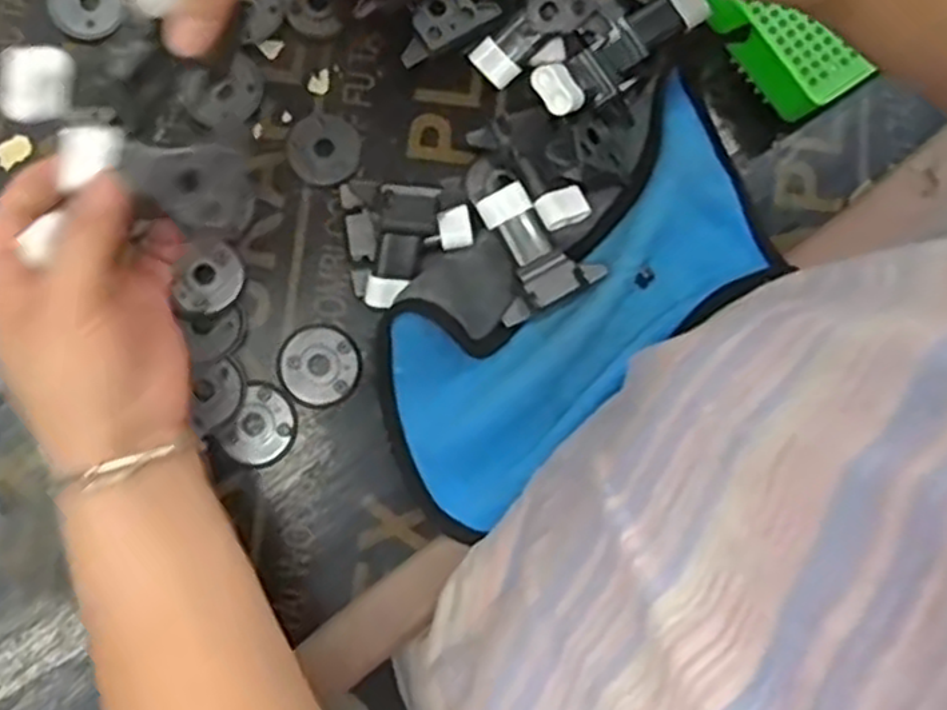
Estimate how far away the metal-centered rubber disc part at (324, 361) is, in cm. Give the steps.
Endpoints: (276, 367), (361, 366)
Actual size ≈ 4.3 cm
Size in the image = √((361 - 276)² + (367 - 366)²) = 85 px
Focal length ≈ 880 px
Distance from the camera = focal length × actual size / size in the image = 880 × 4.3 / 85 = 44.5 cm
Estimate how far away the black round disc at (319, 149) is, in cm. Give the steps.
Endpoints: (324, 112), (324, 187)
Actual size ≈ 4.0 cm
Size in the image = 187 - 112 = 75 px
Distance from the camera = focal length × actual size / size in the image = 880 × 4.0 / 75 = 46.9 cm
